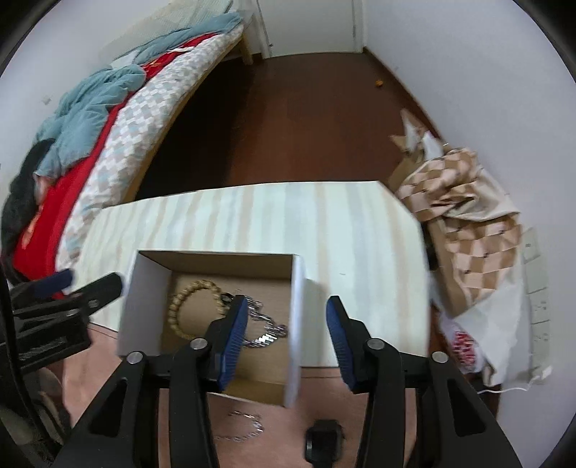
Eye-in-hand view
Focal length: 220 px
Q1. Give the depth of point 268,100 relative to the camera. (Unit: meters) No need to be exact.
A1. 1.12

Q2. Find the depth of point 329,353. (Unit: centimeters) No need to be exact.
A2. 20

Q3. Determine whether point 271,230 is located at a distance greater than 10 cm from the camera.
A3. Yes

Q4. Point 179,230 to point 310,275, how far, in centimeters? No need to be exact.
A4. 19

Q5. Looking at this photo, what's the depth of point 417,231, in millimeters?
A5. 223

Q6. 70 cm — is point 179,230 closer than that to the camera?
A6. Yes

